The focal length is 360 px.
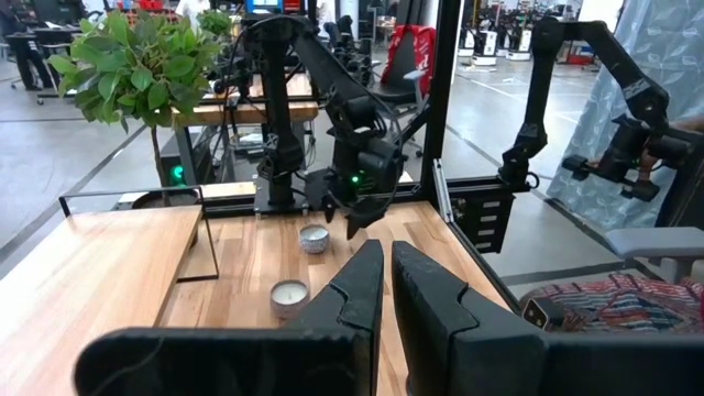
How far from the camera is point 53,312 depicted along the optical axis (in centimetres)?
36.8

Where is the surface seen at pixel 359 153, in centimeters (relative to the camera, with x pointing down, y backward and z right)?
(-8.0, -60.0, 0.7)

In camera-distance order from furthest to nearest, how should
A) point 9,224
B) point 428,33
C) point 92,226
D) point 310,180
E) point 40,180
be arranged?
point 428,33 > point 40,180 > point 9,224 > point 310,180 > point 92,226

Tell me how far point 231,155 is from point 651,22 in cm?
248.3

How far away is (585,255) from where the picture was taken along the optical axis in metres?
2.00

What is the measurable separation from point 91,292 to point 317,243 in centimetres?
38.6

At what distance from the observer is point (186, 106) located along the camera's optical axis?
567mm

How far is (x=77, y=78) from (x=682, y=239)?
1.12 meters

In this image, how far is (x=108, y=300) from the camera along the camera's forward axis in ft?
1.27

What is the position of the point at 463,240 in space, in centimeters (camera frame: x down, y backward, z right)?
(8.5, -77.7, 23.7)

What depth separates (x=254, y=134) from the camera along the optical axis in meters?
2.68

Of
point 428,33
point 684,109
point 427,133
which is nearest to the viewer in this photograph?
point 427,133

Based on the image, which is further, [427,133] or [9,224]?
[9,224]

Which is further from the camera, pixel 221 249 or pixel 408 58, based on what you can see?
pixel 408 58

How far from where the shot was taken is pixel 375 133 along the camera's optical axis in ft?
1.97

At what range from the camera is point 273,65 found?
2.173 ft

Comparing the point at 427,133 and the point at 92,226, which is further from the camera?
the point at 427,133

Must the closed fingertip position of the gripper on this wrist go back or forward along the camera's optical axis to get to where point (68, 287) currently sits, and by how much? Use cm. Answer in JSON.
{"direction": "forward", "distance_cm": 29.3}

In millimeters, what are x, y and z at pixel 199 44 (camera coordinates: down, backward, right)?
(-255, -576, -253)

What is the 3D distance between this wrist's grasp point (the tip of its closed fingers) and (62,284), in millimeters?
465

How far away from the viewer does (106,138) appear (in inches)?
134.44

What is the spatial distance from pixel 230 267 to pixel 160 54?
37.6cm

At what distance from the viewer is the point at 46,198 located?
7.872 ft

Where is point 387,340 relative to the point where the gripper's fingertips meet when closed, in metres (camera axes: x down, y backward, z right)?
(0.185, -0.413, 0.038)

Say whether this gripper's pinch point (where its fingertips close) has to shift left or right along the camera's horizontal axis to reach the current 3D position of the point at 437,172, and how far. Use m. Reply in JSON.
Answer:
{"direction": "right", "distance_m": 0.193}

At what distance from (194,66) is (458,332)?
62.3cm

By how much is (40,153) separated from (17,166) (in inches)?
10.84
